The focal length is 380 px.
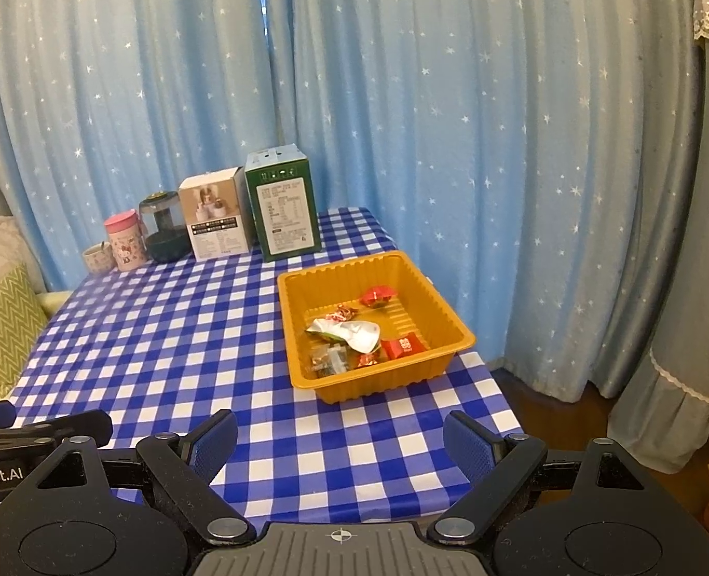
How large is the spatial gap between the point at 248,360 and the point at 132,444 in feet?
0.678

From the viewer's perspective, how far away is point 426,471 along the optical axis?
0.357m

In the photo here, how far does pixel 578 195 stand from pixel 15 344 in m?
1.934

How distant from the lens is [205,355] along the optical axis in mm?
558

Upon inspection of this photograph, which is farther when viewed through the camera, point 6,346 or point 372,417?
point 6,346

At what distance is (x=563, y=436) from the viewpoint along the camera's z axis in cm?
117.1

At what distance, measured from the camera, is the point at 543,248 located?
1.071 m

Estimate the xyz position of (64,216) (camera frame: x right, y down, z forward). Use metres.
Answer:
(-1.122, -0.308, 1.191)

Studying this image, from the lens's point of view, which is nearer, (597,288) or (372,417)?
(372,417)

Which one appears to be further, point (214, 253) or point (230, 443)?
point (214, 253)

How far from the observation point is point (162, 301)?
70.8cm

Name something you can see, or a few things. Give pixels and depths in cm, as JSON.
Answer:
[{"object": "orange tray", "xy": [450, 327], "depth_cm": 47.0}]

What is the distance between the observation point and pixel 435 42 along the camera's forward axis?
0.828 metres

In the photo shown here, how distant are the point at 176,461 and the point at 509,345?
1442 mm

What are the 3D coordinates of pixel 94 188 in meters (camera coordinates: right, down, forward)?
(-0.886, -0.367, 1.095)

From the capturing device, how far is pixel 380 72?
0.902 m

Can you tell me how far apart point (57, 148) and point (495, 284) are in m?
1.605

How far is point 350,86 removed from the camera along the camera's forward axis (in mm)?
938
